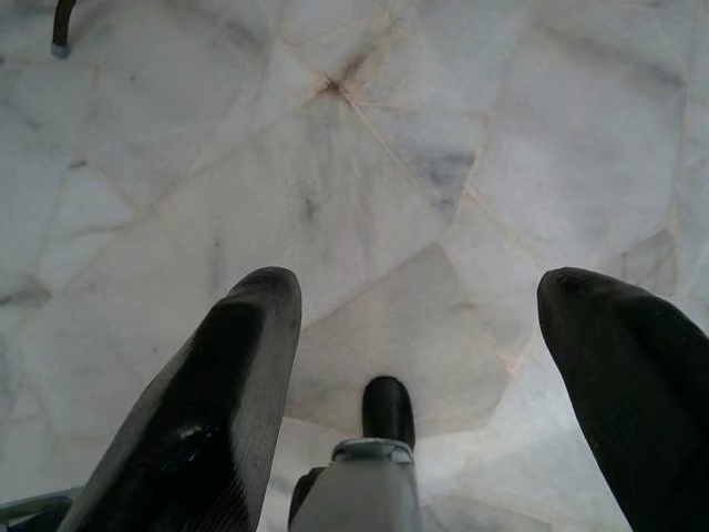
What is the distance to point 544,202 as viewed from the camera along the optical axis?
0.655 metres

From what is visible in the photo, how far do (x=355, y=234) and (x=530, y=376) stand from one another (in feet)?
1.050

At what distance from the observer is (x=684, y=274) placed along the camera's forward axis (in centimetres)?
62.6

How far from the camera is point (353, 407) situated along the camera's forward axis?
63.5 centimetres

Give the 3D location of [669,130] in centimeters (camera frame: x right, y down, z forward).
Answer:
(46.6, -19.3, 66.0)

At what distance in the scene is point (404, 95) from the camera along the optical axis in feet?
2.312

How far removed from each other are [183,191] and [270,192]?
0.484 ft

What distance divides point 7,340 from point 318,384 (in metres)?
0.516

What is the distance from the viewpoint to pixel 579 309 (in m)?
0.083

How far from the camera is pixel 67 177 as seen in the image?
771 millimetres

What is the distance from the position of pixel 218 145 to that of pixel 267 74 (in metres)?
0.145

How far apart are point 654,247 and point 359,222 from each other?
0.425m

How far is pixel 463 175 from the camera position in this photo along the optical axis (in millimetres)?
672

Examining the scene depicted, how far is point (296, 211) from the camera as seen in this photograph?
689mm

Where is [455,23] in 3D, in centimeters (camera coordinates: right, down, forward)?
(16.1, -38.4, 72.0)

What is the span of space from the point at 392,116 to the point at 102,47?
0.584m

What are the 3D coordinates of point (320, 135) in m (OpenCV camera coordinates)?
(-0.057, -0.198, 0.707)

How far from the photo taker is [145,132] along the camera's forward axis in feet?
2.507
